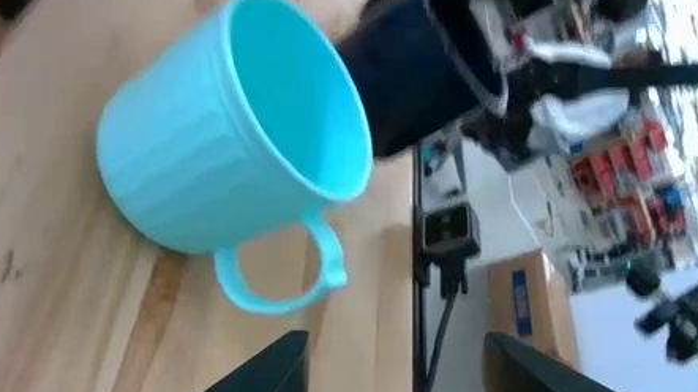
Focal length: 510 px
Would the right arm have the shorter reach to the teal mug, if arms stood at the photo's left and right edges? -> No.
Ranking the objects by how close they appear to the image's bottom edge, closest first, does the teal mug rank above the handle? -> No.
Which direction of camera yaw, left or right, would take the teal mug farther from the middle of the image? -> Right.
